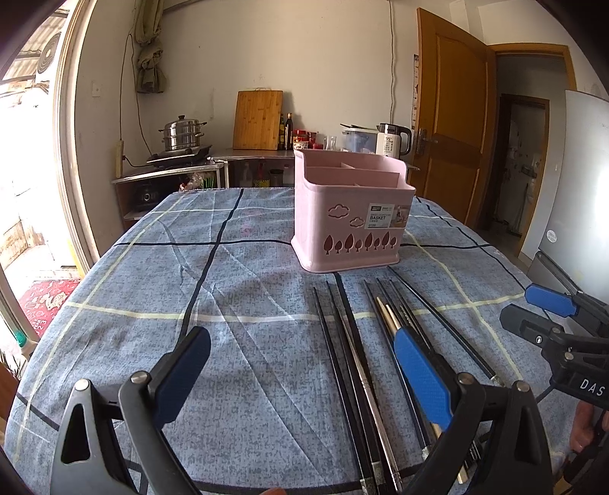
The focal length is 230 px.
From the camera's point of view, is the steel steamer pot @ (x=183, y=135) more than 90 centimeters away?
Yep
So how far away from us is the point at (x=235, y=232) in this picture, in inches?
14.2 inches
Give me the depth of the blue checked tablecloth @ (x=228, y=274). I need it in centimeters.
27.0 centimeters
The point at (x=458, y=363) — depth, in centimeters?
16.8 centimeters
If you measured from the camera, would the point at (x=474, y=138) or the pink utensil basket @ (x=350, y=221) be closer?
The pink utensil basket @ (x=350, y=221)
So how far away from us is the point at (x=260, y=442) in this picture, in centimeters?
11.7 centimeters
